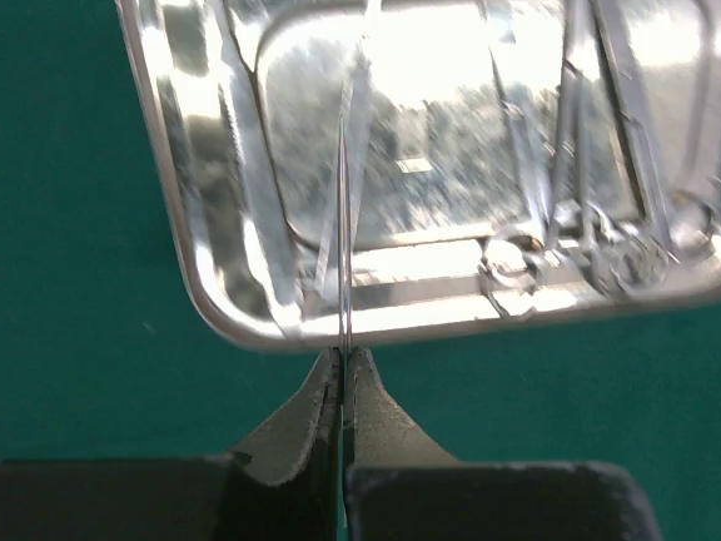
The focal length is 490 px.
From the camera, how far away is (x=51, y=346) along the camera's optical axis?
210mm

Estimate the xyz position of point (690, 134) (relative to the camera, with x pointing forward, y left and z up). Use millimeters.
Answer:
(189, -132, 54)

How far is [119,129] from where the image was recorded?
0.181 m

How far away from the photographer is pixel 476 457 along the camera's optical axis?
24.0 cm

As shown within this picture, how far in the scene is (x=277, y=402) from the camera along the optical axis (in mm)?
224

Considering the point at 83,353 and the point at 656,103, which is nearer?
the point at 656,103

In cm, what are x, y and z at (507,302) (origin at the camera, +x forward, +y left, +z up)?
(20.9, -6.4, -1.4)

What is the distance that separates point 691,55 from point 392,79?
114mm

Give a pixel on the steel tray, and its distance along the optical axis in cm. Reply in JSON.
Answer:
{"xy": [180, 221], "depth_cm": 19.1}

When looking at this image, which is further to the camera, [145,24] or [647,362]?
[647,362]

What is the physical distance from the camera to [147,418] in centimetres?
22.4

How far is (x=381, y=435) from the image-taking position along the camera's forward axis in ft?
0.272

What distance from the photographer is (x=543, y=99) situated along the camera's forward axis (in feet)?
0.598

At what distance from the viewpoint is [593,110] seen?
0.184m

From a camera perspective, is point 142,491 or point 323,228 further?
point 323,228

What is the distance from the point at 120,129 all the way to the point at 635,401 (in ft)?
0.844

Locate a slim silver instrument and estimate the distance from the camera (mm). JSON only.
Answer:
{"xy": [343, 258], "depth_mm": 201}

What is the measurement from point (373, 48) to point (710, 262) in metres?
0.170
